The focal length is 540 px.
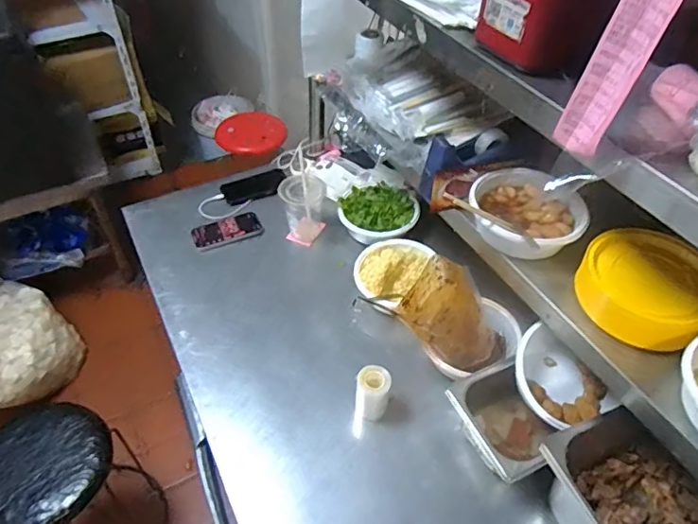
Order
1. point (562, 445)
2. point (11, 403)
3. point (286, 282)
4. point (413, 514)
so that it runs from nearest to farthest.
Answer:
point (562, 445) → point (413, 514) → point (286, 282) → point (11, 403)

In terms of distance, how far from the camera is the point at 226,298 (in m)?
1.068

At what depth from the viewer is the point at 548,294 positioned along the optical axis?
77.2 centimetres

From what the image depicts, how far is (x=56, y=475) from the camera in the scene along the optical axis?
1.113 meters

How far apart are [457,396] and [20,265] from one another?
164.8 cm

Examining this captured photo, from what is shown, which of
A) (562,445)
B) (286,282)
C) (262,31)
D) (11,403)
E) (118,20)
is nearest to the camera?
(562,445)

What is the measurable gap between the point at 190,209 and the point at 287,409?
55.8 cm

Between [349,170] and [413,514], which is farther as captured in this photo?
[349,170]

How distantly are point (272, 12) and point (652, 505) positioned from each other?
2.304 meters

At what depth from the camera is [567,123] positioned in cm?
57.8

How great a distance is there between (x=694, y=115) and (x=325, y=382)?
670mm

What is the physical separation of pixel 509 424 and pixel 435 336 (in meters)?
0.182

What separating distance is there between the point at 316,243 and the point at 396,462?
1.625ft

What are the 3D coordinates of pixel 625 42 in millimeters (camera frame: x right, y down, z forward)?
(260, -207, 505)

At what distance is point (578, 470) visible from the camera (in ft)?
2.609

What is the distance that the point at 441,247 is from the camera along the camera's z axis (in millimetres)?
1154

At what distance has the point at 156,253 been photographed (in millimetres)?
1146

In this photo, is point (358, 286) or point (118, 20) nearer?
point (358, 286)

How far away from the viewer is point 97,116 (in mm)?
2356

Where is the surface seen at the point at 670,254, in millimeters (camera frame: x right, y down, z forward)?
(430, -9, 720)

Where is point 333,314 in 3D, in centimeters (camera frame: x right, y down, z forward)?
(-3.0, 10.1, 103.9)

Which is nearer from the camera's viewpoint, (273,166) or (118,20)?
(273,166)

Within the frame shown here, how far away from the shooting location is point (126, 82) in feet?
7.887
